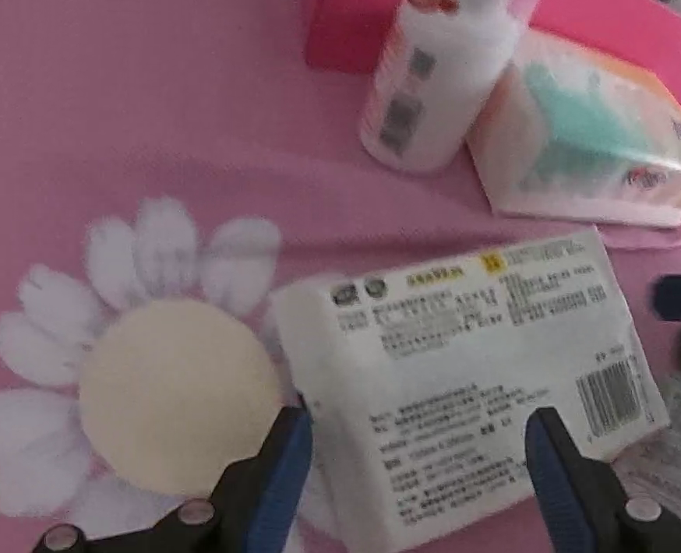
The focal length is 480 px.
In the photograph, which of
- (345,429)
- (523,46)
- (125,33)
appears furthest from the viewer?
(125,33)

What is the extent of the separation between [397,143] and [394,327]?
3.39 inches

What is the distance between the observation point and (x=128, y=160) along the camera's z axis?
170mm

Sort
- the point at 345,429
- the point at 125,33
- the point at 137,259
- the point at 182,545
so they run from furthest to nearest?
the point at 125,33
the point at 137,259
the point at 345,429
the point at 182,545

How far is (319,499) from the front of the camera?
0.126 m

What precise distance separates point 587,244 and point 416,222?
0.063m

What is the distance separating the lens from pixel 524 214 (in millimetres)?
191

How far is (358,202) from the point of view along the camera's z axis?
172 millimetres

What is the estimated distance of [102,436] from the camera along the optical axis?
12.1 centimetres

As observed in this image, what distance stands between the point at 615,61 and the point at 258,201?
189 mm

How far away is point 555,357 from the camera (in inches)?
5.38

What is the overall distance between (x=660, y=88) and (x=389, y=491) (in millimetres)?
240

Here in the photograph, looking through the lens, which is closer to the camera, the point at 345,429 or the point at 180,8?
the point at 345,429

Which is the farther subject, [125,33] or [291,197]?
[125,33]

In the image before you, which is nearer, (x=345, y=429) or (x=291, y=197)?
(x=345, y=429)

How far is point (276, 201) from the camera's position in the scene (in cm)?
16.9

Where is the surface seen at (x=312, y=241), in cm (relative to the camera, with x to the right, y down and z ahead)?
(-1.0, -1.2, 16.4)

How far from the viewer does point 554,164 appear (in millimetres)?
162

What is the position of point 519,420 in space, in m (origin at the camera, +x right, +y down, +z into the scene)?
(0.052, 0.042, 0.129)

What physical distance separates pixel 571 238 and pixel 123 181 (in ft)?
0.537

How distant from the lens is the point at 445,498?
11.9 cm

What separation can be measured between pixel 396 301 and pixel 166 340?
71 millimetres

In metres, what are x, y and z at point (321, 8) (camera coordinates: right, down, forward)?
(-0.013, -0.120, 0.193)
